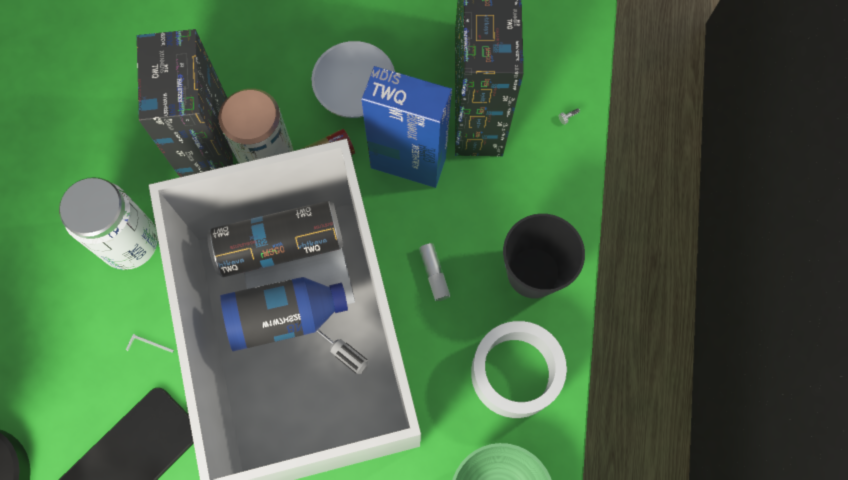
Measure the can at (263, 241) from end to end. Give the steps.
Real span ~ 13.3 cm
Edges: (210, 254), (338, 223)
Span in pixels = sqrt((338 - 210)**2 + (254 - 223)**2) = 132 px
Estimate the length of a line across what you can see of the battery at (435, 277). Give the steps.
Real span ~ 6.6 cm
Edges: (425, 245), (443, 299)
Span in pixels = sqrt((443 - 425)**2 + (299 - 245)**2) = 57 px
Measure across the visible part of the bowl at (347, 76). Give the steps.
Real span ~ 9.8 cm
Edges: (326, 108), (370, 44)
Span in pixels = sqrt((370 - 326)**2 + (108 - 44)**2) = 78 px
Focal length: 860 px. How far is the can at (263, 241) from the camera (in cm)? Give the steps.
Depth = focal length * real span / span in pixels = 860 * 13.3 / 132 = 86.7 cm
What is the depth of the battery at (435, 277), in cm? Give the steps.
Depth = focal length * real span / span in pixels = 860 * 6.6 / 57 = 99.6 cm
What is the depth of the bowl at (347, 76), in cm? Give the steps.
Depth = focal length * real span / span in pixels = 860 * 9.8 / 78 = 108.1 cm
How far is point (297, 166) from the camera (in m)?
0.88
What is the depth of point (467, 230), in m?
1.01
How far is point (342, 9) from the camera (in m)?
1.10
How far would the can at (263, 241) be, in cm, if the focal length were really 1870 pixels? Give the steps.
Depth = focal length * real span / span in pixels = 1870 * 13.3 / 132 = 188.4 cm
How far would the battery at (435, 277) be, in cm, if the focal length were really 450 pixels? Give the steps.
Depth = focal length * real span / span in pixels = 450 * 6.6 / 57 = 52.1 cm
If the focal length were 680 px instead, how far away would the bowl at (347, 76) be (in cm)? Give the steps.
Depth = focal length * real span / span in pixels = 680 * 9.8 / 78 = 85.4 cm
